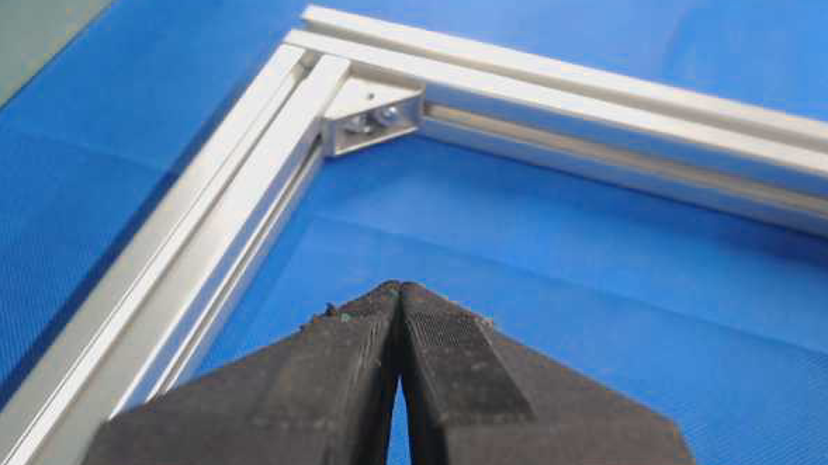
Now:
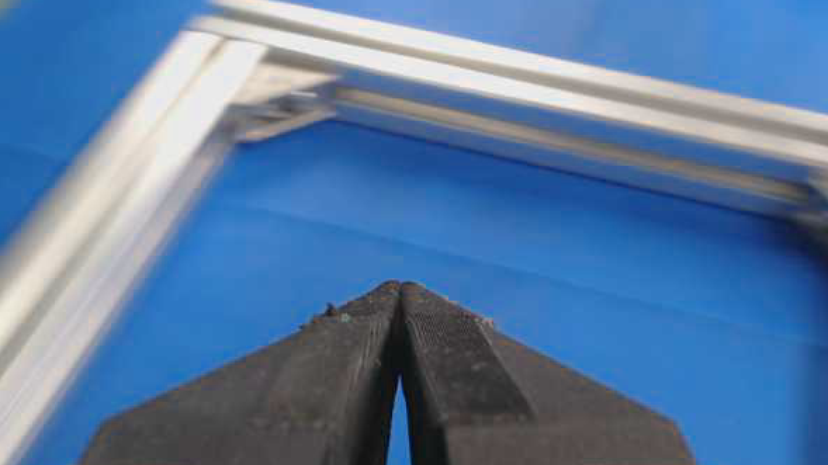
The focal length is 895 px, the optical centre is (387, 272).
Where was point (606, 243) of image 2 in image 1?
[695, 269]
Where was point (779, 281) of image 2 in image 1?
out of view
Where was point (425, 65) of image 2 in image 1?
[513, 84]
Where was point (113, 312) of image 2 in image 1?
[205, 323]
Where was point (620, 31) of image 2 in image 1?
[706, 52]
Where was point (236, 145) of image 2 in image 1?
[326, 158]
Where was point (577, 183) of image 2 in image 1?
[664, 206]
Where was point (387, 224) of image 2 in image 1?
[473, 242]
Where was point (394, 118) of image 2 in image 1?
[480, 136]
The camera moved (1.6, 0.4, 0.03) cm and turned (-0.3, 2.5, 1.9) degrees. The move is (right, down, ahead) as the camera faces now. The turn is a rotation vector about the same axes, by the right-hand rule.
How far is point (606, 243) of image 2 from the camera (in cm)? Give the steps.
Same point in image 1: (695, 269)
Lens distortion: small
With the camera's turn undone = (695, 269) rotated by (0.3, -2.5, -1.9) degrees = (652, 255)
Parallax in x = 652 − 606 = 46 px
Pixels from centre = 652 − 387 = 265 px
Depth = (focal length × move right − pixels from centre × move ahead) / parallax = (895 × 1.6 − 265 × 0.03) / 46 = (1432 − 7.95) / 46 = 1424.05 / 46 = 31.0 cm
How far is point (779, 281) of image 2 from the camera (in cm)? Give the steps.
Same point in image 1: out of view, so can't triangulate
Depth ≈ 30.6 cm
